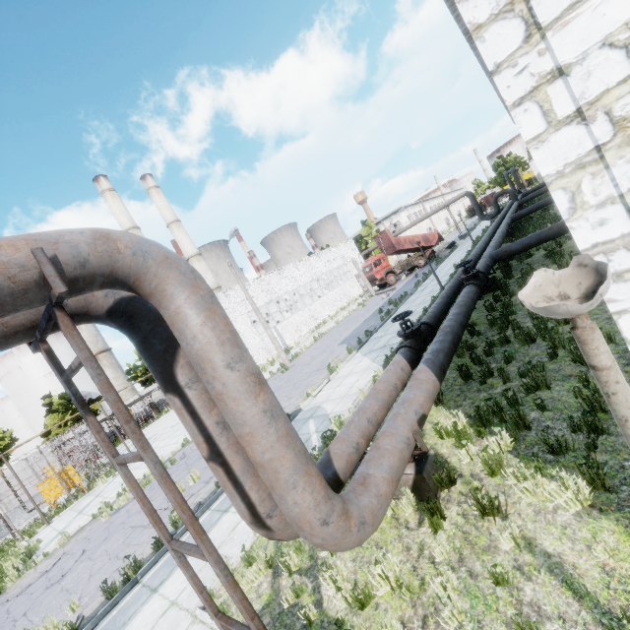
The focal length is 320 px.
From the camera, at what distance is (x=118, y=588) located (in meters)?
7.41

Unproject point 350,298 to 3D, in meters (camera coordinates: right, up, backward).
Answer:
(4.86, 2.20, -42.59)

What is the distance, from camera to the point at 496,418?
5.75m

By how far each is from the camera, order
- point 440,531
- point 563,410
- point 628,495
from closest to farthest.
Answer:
point 628,495, point 440,531, point 563,410

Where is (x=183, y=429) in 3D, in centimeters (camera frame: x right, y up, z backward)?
(-912, -796, -2186)

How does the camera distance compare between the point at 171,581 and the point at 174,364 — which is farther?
the point at 171,581

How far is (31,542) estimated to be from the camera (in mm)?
14445

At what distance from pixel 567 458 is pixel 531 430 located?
0.80 m

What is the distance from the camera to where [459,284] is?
12992 mm

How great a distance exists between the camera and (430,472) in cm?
506

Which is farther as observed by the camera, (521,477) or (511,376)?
(511,376)

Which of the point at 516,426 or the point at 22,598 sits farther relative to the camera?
the point at 22,598

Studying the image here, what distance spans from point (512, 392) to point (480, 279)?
6.25 meters

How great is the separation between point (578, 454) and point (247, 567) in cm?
570

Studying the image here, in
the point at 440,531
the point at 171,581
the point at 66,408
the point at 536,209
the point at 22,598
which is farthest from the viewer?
the point at 66,408

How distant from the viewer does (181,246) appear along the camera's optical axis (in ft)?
166

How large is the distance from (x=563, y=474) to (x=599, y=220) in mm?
3428

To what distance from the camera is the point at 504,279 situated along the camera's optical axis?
14211 millimetres

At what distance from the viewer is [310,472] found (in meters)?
3.46

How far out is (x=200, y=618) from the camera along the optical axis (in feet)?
17.1

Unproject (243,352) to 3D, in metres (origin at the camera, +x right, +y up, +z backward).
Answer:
(-0.77, -0.41, -3.42)

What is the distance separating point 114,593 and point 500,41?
11201 millimetres

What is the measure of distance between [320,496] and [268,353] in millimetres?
26676
